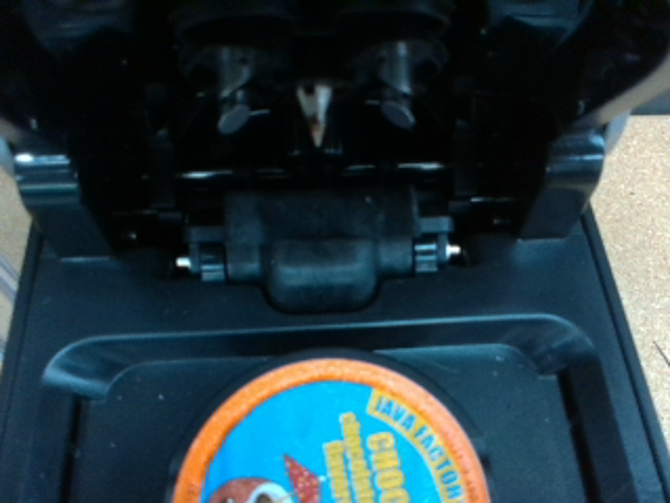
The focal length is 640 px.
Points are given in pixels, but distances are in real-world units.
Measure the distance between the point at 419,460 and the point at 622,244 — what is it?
1.297 feet

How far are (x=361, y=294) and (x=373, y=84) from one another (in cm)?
5.2

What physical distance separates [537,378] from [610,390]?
0.049ft

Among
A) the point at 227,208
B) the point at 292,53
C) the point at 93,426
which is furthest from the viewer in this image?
the point at 93,426

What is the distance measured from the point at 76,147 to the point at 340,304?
5.6 centimetres

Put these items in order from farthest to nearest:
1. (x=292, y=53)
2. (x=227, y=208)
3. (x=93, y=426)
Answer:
(x=93, y=426) > (x=227, y=208) > (x=292, y=53)

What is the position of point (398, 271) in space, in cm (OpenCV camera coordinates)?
(1.1, 0.4, 13.1)

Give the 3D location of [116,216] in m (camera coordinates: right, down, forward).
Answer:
(-0.047, -0.007, 0.132)

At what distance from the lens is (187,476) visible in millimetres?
104

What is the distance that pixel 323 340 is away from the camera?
12.8 cm

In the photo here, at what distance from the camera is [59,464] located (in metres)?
0.115

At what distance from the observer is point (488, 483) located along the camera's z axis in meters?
0.106

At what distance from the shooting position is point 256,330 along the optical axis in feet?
0.407

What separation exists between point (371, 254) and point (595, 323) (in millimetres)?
46

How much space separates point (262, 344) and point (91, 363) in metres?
0.033

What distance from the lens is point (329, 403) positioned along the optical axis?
0.356 ft

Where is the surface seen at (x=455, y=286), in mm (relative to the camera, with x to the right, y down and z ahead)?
(22, 7, 130)

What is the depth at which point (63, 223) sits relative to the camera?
0.394 feet

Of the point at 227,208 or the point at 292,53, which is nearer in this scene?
the point at 292,53

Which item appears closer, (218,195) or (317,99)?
(317,99)

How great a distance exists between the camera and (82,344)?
0.398 ft

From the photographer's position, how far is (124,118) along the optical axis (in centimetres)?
12.1

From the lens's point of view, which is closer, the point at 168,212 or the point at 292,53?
the point at 292,53
